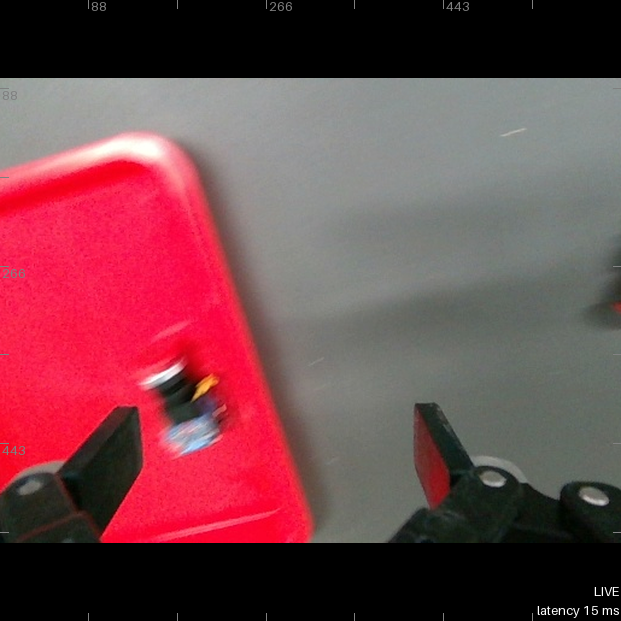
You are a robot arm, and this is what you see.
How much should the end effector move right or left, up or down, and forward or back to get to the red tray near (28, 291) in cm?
Left 19.4 cm, up 2.3 cm, forward 17.6 cm.

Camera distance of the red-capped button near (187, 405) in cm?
34.2 cm.

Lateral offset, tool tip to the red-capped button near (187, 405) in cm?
Left 7.9 cm.

